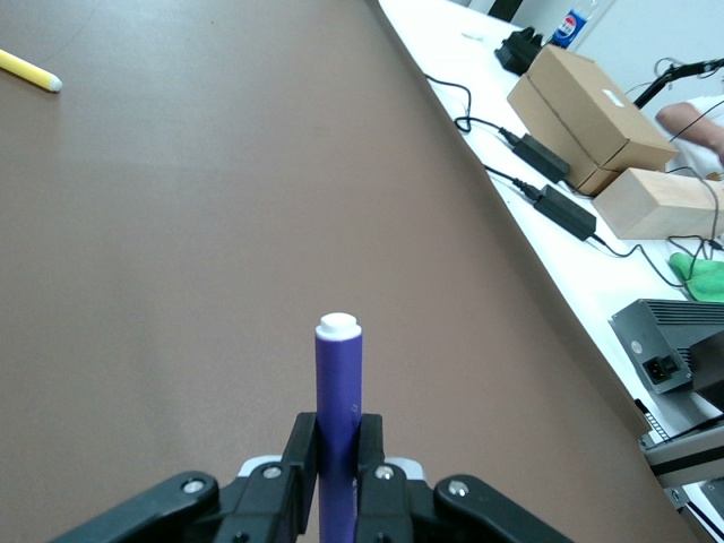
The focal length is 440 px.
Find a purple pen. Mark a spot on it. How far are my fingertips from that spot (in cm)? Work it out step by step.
Where the fingertips would meet: pixel (338, 442), depth ≈ 16.4 cm
Purple pen: pixel (337, 333), depth ≈ 14.2 cm
Ahead = object depth - fingertip depth = 14.2 - 16.4 = -2.2 cm
Right of the fingertips ≈ 0.1 cm
Down from the fingertips ≈ -4.4 cm
Straight-line distance = √(ahead² + right² + down²) = √((-2.2)² + 0.1² + (-4.4)²) = 4.9 cm
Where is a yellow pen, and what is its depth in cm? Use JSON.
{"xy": [26, 70], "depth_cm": 43.5}
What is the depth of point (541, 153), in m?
0.818
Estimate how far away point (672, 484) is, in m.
0.448
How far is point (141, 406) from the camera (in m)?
0.309
